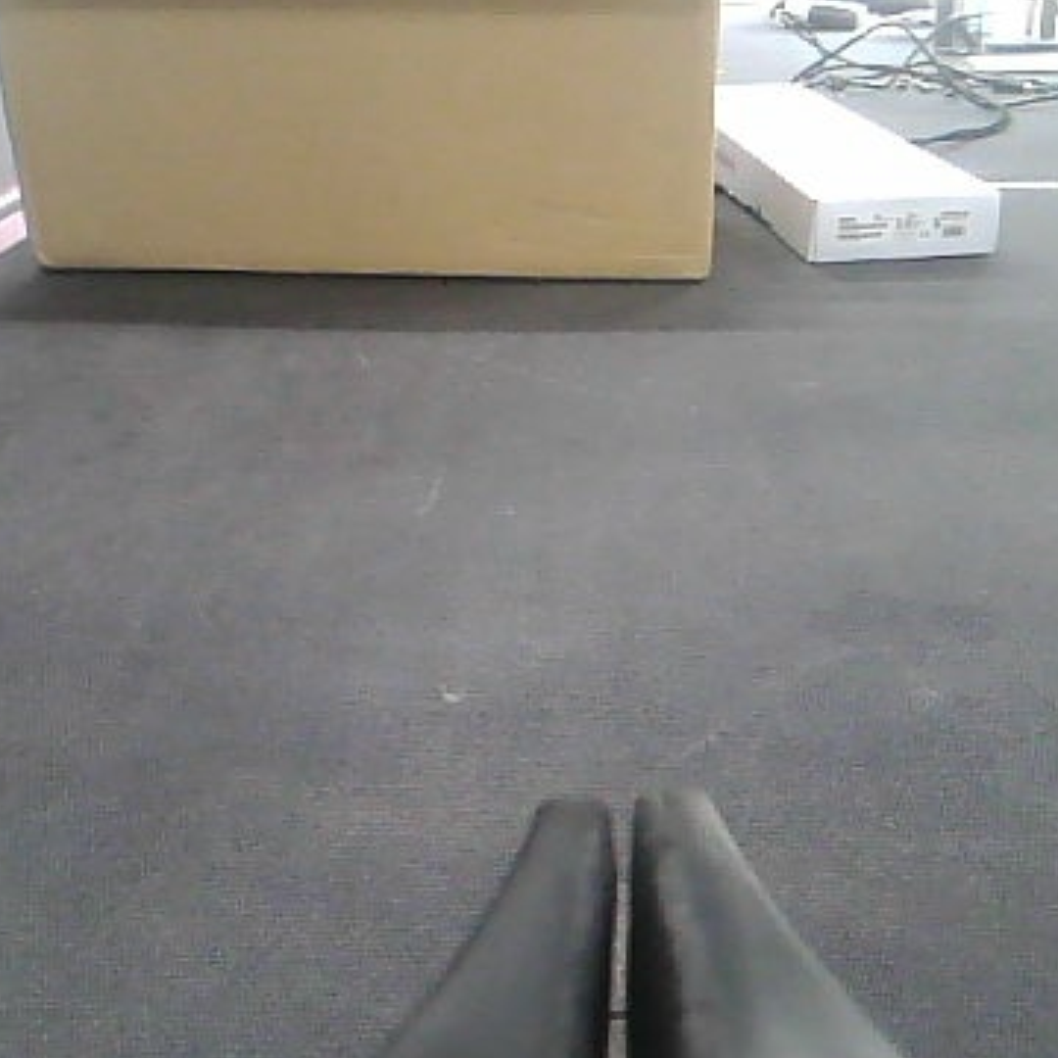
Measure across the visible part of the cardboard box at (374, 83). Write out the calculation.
True size ≈ 44.8 cm
Edges: (4, 83), (712, 83)
Apparent size = 712 - 4 = 708 px
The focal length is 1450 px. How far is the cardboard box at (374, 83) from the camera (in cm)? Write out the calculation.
Depth = focal length × true size / apparent size = 1450 × 44.8 / 708 = 91.8 cm
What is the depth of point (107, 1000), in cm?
35.0
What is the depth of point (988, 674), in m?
0.49
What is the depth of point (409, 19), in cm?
91.2
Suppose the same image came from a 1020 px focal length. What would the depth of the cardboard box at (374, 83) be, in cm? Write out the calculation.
Depth = focal length × true size / apparent size = 1020 × 44.8 / 708 = 64.5 cm
